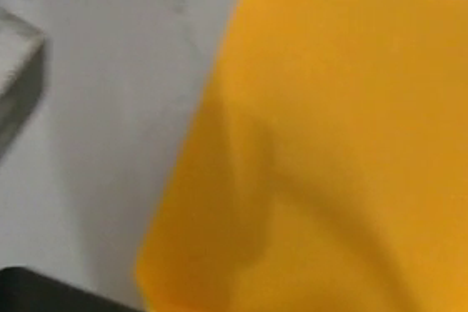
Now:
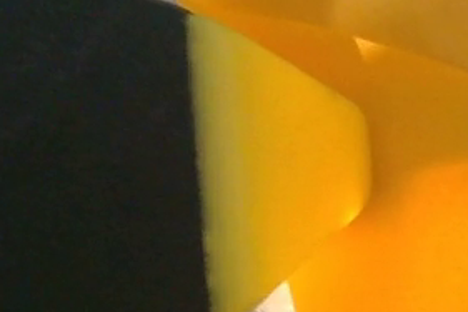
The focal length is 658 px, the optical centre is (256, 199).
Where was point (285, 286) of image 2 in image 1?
out of view
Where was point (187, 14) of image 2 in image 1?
out of view
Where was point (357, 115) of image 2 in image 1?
out of view
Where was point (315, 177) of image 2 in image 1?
out of view
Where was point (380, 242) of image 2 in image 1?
out of view
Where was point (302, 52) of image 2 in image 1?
out of view
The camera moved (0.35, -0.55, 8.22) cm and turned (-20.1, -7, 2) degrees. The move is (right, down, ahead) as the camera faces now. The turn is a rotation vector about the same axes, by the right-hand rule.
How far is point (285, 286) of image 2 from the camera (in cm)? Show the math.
Match in image 1: out of view, so can't triangulate
Depth by eye ≈ 11.5 cm
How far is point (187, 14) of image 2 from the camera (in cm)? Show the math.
Match in image 1: out of view, so can't triangulate
Depth by eye ≈ 7.0 cm
